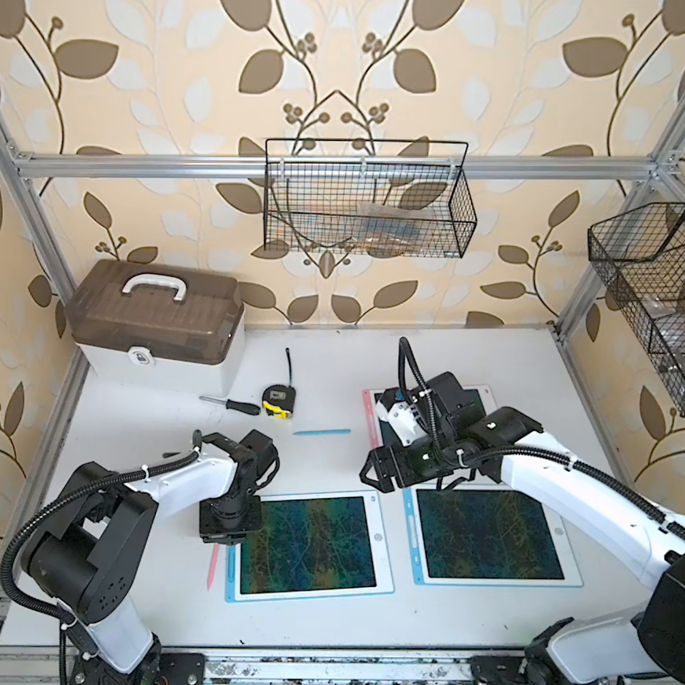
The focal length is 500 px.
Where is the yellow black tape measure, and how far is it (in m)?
(279, 401), 1.054 m
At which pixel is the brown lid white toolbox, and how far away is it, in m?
(179, 329), 0.945 m
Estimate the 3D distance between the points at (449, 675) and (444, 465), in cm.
35.2
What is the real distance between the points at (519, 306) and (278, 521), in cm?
77.9
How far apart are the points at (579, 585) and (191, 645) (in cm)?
65.1
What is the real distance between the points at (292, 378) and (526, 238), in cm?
58.7
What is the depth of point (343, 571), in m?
0.864
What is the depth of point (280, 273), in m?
1.142
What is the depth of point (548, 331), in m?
1.228
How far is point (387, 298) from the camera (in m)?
1.197
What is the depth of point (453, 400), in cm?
64.7
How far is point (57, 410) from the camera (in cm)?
114.4
